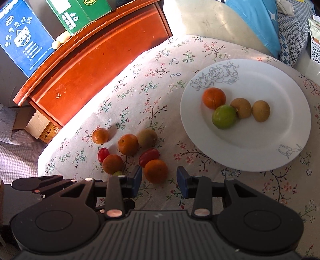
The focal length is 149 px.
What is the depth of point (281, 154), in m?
0.128
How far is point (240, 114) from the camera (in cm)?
16.7
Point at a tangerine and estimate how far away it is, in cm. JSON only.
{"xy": [156, 171], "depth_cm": 17.2}
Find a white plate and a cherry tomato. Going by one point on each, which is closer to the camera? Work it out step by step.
White plate: at (270, 144), depth ≈ 14.5 cm
Cherry tomato: at (149, 157), depth ≈ 19.6 cm
Depths: 14.5 < 19.6
Closer: white plate
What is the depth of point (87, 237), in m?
0.039
